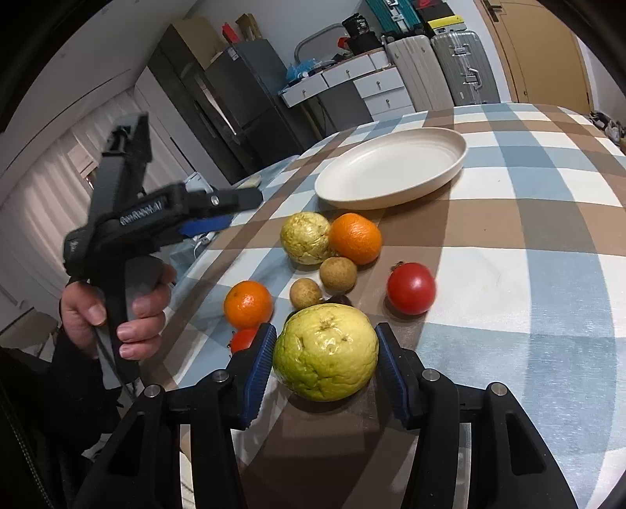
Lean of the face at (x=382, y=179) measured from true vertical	89°
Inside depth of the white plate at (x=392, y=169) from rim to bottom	1.0 inches
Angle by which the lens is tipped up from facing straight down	57°
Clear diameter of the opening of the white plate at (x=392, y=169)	7.6 inches
